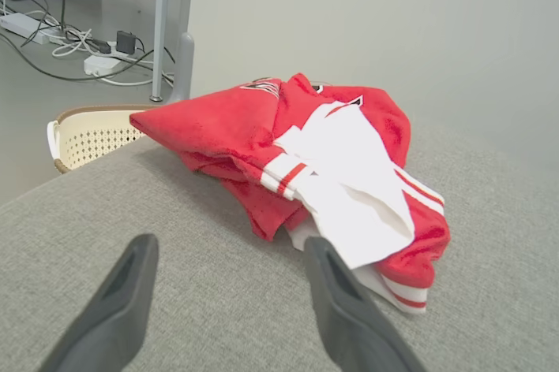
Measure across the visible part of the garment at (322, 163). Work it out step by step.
Real span ≈ 16.6 cm
Endpoints: (195, 98), (447, 228)
Span in the image = sqrt((447 - 195)^2 + (228 - 98)^2) = 284 px
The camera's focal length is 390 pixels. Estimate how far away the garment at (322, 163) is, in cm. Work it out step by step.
Distance = focal length * real span / span in the image = 390 * 16.6 / 284 = 22.8 cm
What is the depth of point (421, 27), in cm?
63.3
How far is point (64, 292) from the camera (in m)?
0.189
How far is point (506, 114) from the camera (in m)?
0.626
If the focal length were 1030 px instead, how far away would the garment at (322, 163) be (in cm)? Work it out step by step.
Distance = focal length * real span / span in the image = 1030 * 16.6 / 284 = 60.2 cm
